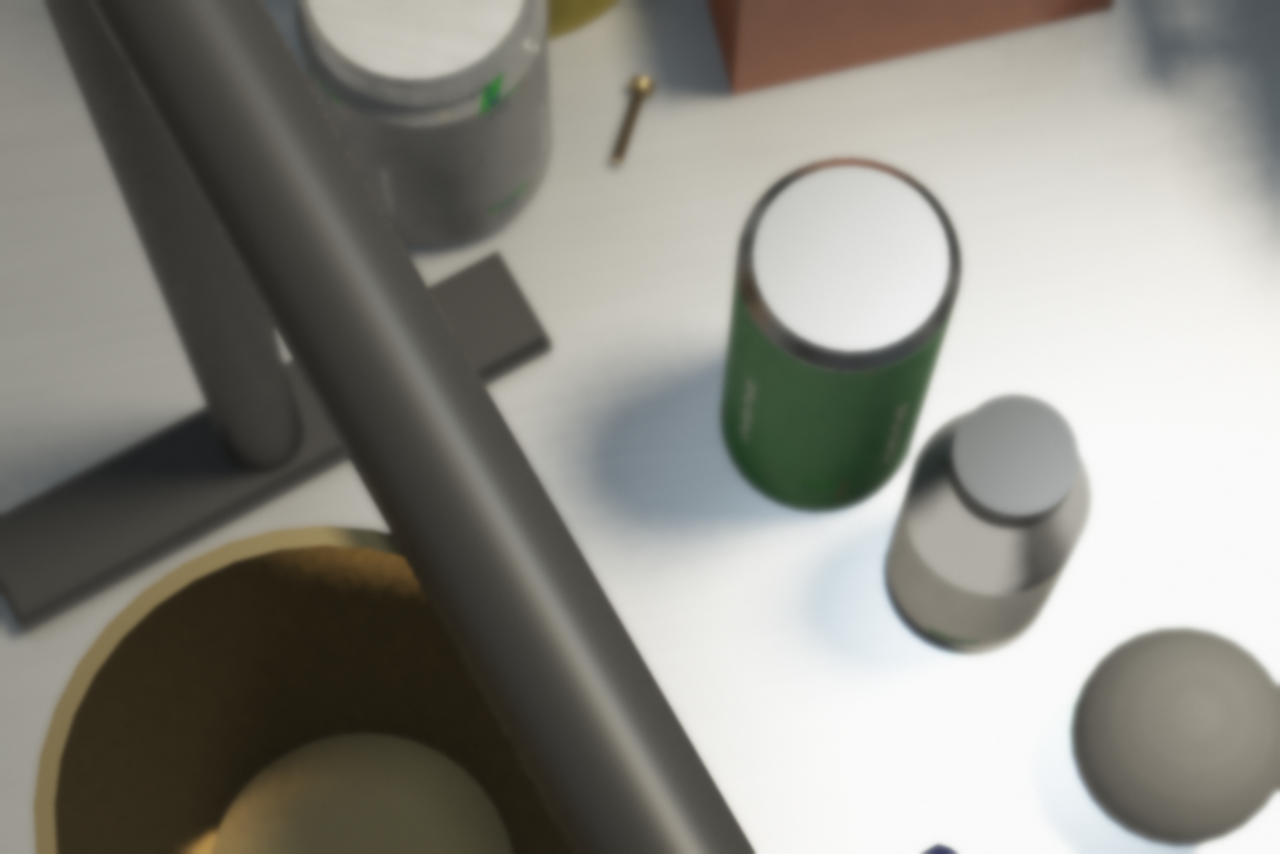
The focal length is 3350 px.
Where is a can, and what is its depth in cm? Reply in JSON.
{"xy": [836, 331], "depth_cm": 77.1}
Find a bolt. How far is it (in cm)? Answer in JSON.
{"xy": [631, 117], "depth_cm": 92.4}
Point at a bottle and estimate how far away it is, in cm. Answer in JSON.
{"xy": [987, 525], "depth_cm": 79.3}
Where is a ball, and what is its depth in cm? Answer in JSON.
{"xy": [1178, 735], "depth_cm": 82.4}
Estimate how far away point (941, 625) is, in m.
0.861
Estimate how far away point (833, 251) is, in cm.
77.7
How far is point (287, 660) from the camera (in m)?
0.518
